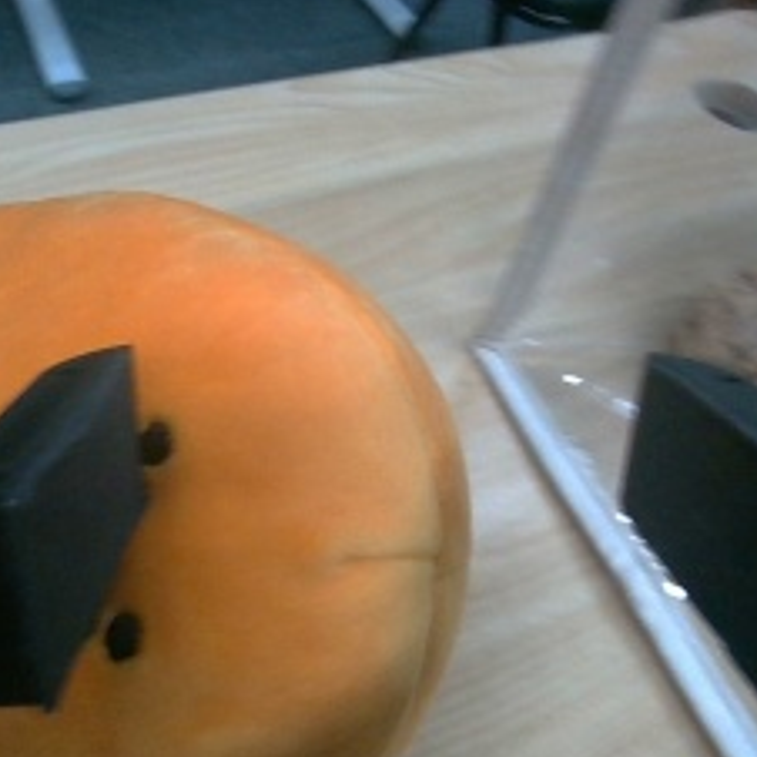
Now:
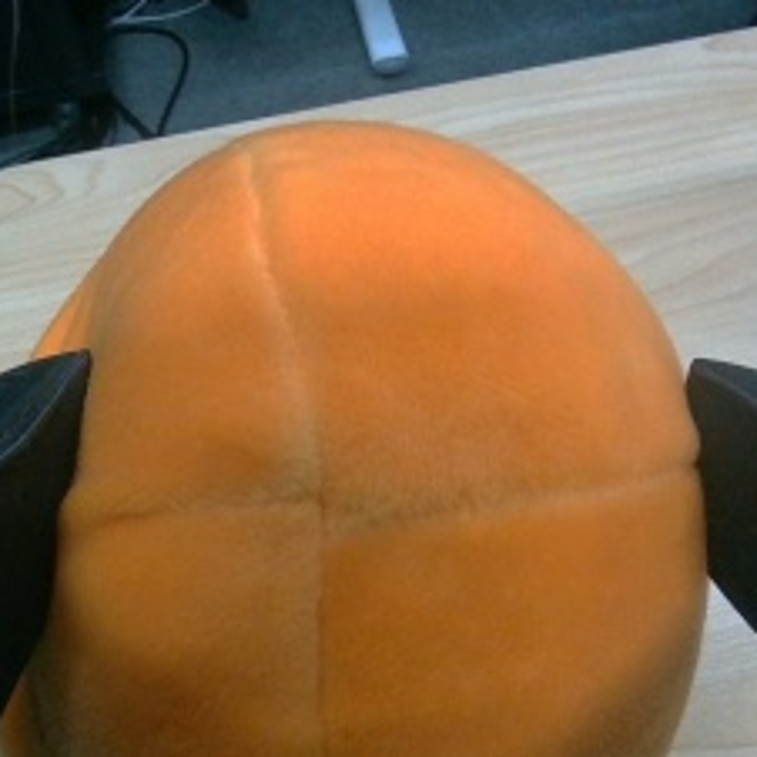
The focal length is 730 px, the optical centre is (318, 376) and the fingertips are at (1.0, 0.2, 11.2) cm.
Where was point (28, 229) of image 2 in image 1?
out of view
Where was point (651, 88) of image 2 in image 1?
[247, 121]
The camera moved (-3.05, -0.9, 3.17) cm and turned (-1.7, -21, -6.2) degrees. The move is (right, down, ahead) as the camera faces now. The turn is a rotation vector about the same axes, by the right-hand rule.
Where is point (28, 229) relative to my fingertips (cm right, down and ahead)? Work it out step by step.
In image 1: out of view, so can't triangulate
Estimated depth ≈ 28.6 cm
Right of the camera = (x − centre x) × depth / focal length = (28 − 318) × 28.6 / 730 = -11.4 cm
Down from the camera = (y − centre y) × depth / focal length = (229 − 376) × 28.6 / 730 = -5.8 cm
Offset = (right, down, depth) − fingertips = (-11.4, -5.8, 28.6) − (1.0, 0.2, 11.2) = (-12.4, -6.0, 17.4) cm
If I closed now, would that point be between the fingertips? no
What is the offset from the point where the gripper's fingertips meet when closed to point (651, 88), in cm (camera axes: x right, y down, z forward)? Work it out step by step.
In image 1: (247, 121)
Lens distortion: small
Corrected for the turn = (247, 121) rotated by (1.7, 21, 6.2) degrees = (551, 94)
Parallax in x = 551 − 651 = -100 px
Pixels from centre = 551 − 318 = 233 px
Depth = (focal length × move right − pixels from centre × move ahead) / parallax = (730 × (-3.05) − 233 × 3.17) / (-100) = (-2226.5 − 738.61) / (-100) = -2965.11 / (-100) = 29.7 cm
Right of the camera ≈ 13.7 cm
Down from the camera ≈ -11.8 cm
Offset = (right, down, depth) − fingertips = (13.7, -11.8, 29.7) − (1.0, 0.2, 11.2) = (12.7, -12.0, 18.5) cm
If I closed now, would that point be between the fingertips? no
